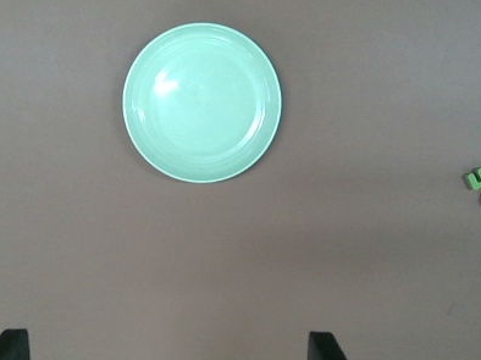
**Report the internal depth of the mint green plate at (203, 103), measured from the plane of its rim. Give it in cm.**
2 centimetres

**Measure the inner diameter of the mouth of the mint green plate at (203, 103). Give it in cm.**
19 centimetres

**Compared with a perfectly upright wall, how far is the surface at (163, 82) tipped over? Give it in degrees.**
87°

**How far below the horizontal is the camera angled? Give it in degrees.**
81°

